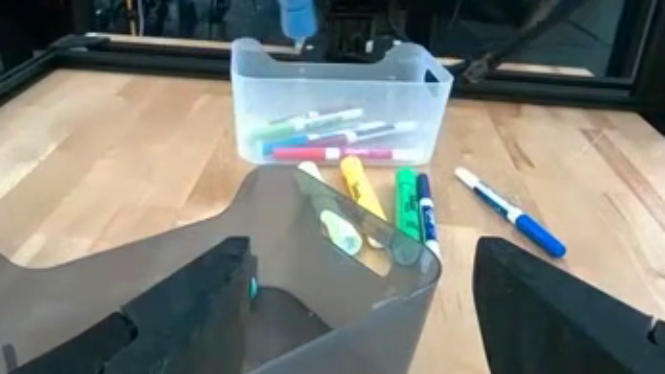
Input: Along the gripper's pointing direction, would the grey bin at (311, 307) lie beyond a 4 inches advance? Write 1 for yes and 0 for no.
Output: 1
